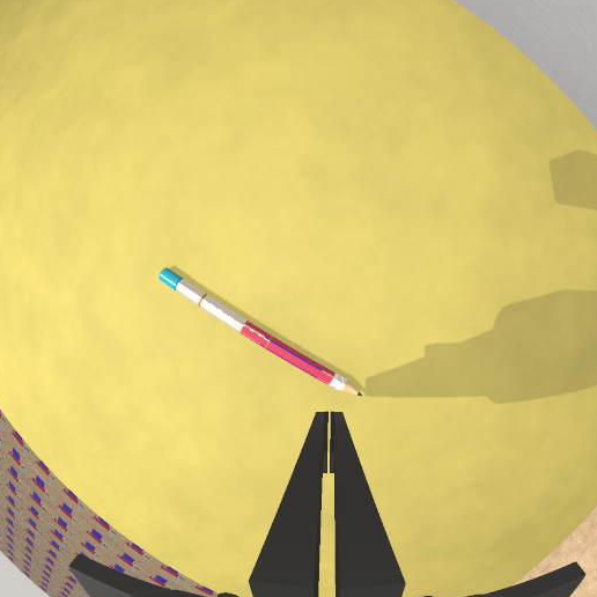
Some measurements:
How much should the hand move in the plane at right angles to the fingers to point right at the spot at x=95, y=396?
A: right 17.4 cm, then down 1.6 cm B: left 17.4 cm, then down 1.6 cm
B
Vertical misalignment, gripper frame, to the pencil: how much and which way?
A: up 3.8 cm B: down 3.8 cm
A
Whether the pencil is to the gripper's right.
A: Yes B: No
B
How do I reposition the tool tip sideways and up or down so it's aimed at the spot at x=529, y=467?
A: left 15.8 cm, then up 8.2 cm B: right 15.8 cm, then down 8.2 cm C: right 15.8 cm, then up 8.2 cm D: left 15.8 cm, then down 8.2 cm
B
What distance along the pointing axis separates the jaws from the spot at x=529, y=467?
A: 13.1 cm B: 3.8 cm C: 7.1 cm
B
